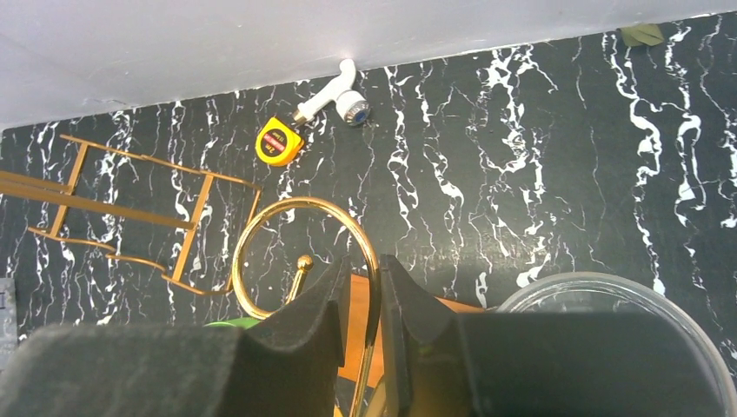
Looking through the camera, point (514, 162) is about 44.6 cm away.
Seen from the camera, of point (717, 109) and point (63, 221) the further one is point (63, 221).
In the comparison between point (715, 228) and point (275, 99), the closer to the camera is point (715, 228).
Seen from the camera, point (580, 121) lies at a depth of 43.3 cm.
